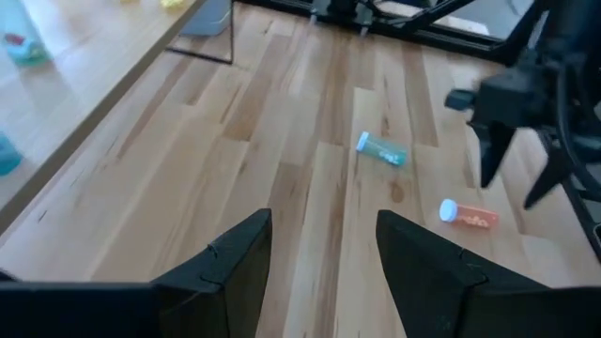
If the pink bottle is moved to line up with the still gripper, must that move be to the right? no
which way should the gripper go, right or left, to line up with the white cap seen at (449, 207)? right
